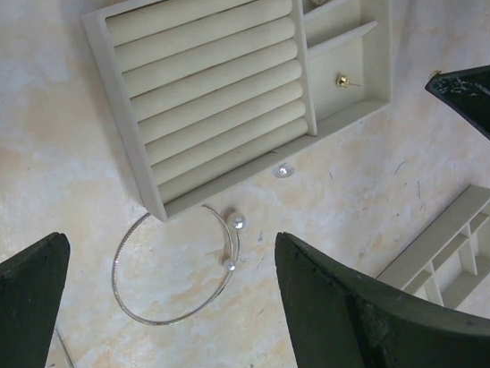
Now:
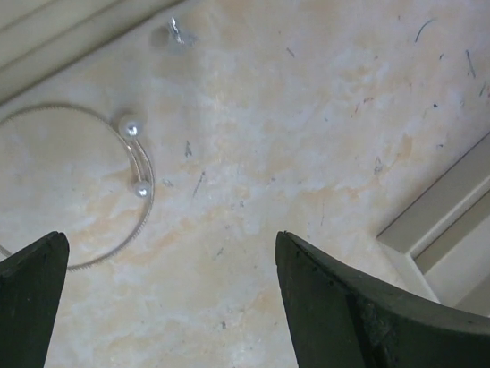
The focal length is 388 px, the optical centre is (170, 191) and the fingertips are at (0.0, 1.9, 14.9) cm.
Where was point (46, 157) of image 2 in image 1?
[173, 238]
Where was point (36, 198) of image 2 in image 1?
[158, 268]
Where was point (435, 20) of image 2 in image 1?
[406, 161]
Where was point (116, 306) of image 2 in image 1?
[187, 352]
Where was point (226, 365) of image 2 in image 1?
out of view
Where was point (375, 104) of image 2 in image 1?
[367, 212]
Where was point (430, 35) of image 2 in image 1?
[402, 170]
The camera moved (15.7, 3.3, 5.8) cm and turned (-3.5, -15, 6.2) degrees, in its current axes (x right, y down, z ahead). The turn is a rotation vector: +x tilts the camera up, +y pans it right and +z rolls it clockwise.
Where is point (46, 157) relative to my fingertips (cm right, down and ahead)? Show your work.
Match in image 1: (173, 238)
Lens distortion: small
With the camera's turn undone = (173, 238) rotated by (3.5, 15, -6.2) degrees = (281, 209)
Parallax in x = 281 - 46 = 235 px
Pixels from centre = 281 - 170 = 111 px
Depth = (focal length * move right - pixels from centre * move ahead) / parallax = (388 * 15.7 - 111 * 5.8) / 235 = (6091.6 - 643.8) / 235 = 5447.8 / 235 = 23.2 cm
Right of the camera = (x - centre x) * depth / focal length = (46 - 170) * 23.2 / 388 = -7.4 cm
Down from the camera = (y - centre y) * depth / focal length = (157 - 191) * 23.2 / 388 = -2.0 cm
From the fingertips = (right, down, depth) - fingertips = (-7.4, -2.0, 23.2) - (0.0, 1.9, 14.9) = (-7.4, -3.9, 8.3) cm
Would the fingertips close on that exact spot? no
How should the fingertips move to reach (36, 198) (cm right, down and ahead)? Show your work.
Match in image 1: (158, 268)
Lens distortion: small
With the camera's turn undone = (158, 268) rotated by (3.5, 15, -6.2) degrees = (268, 241)
Parallax in x = 268 - 36 = 232 px
Pixels from centre = 268 - 170 = 98 px
Depth = (focal length * move right - pixels from centre * move ahead) / parallax = (388 * 15.7 - 98 * 5.8) / 232 = (6091.6 - 568.4) / 232 = 5523.2 / 232 = 23.8 cm
Right of the camera = (x - centre x) * depth / focal length = (36 - 170) * 23.8 / 388 = -8.2 cm
Down from the camera = (y - centre y) * depth / focal length = (198 - 191) * 23.8 / 388 = 0.4 cm
From the fingertips = (right, down, depth) - fingertips = (-8.2, 0.4, 23.8) - (0.0, 1.9, 14.9) = (-8.2, -1.5, 8.9) cm
Would the fingertips close on that exact spot? no
